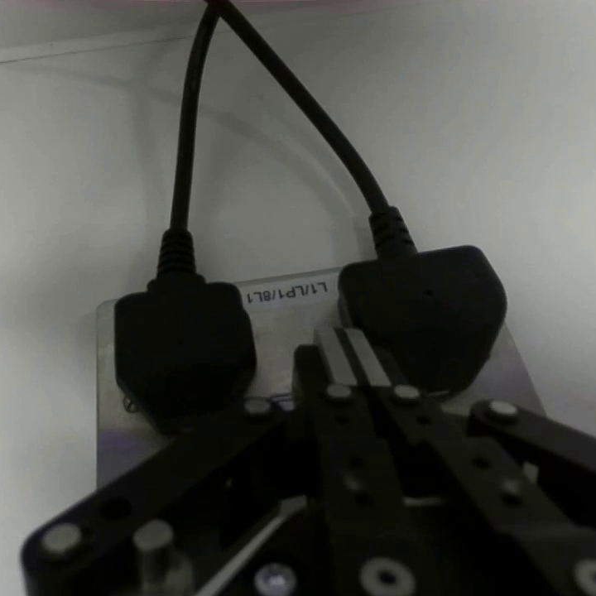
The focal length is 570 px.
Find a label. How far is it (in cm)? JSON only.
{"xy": [297, 290], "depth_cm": 21.6}
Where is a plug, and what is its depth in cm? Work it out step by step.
Location: (183, 324)
Edge pixels: (120, 387), (235, 286)
Span in the image = √((235 - 120)² + (387 - 286)²) = 153 px
Physical span ≈ 5.0 cm
Distance = focal length × physical span / span in the image = 570 × 5.0 / 153 = 18.6 cm
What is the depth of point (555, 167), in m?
0.24
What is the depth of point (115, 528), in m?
0.09
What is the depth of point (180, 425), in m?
0.18
